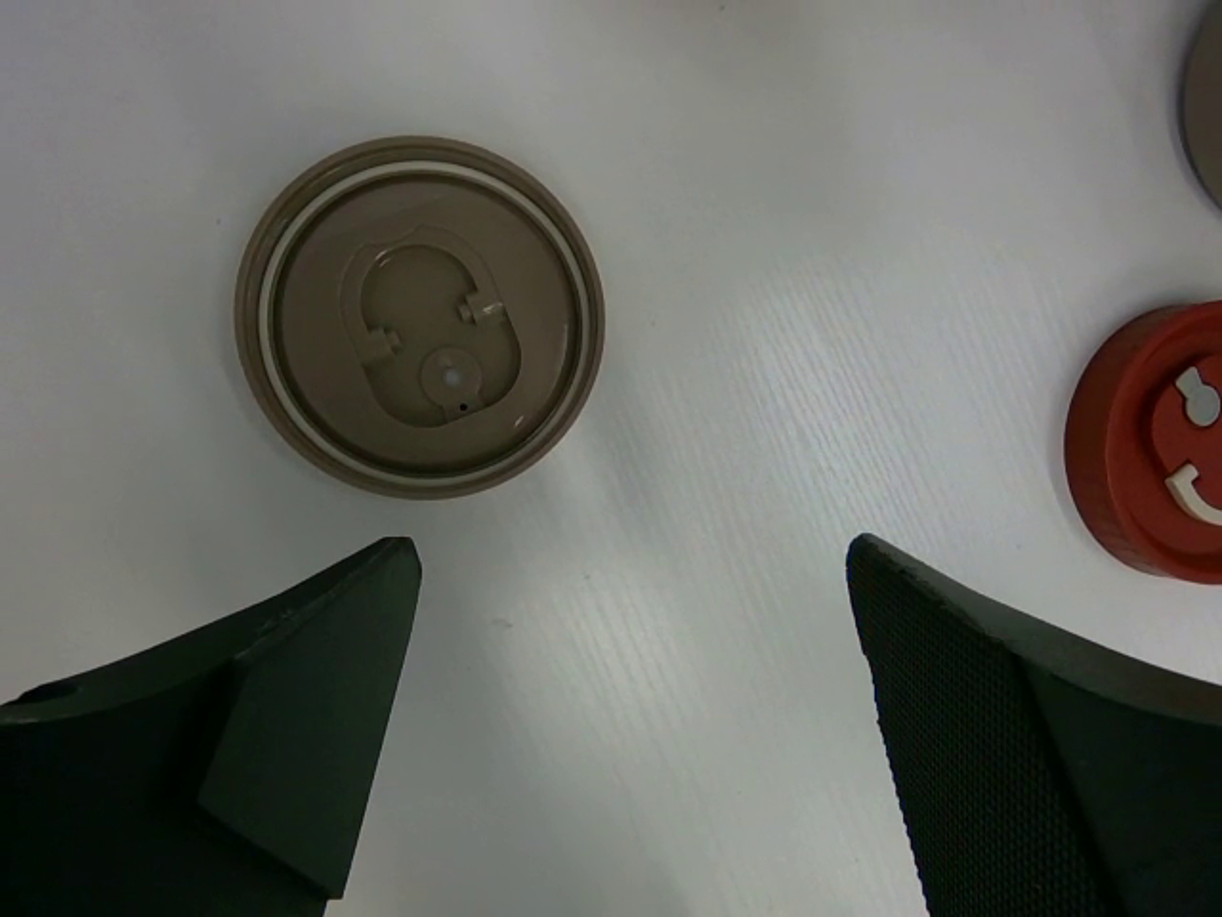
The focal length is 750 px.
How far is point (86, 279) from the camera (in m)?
0.24
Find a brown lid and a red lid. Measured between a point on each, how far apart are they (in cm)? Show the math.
Brown lid: pixel (422, 295), depth ~ 25.0 cm
Red lid: pixel (1142, 430), depth ~ 29.1 cm
Offset in the image plane ~ 27.6 cm
Depth offset = 29.1 - 25.0 = 4.1 cm
Distance = sqrt(offset in the image plane**2 + depth offset**2) = sqrt(27.6**2 + 4.1**2) = 27.9 cm
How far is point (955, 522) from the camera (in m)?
0.29
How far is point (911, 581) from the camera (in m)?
0.12
